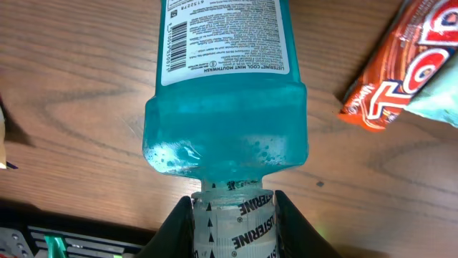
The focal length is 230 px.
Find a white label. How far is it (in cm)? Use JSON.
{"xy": [225, 33], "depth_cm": 10.5}
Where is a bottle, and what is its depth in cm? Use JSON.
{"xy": [225, 136], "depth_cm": 8.9}
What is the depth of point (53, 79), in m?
0.207
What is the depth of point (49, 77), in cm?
20.6
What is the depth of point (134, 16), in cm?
17.3
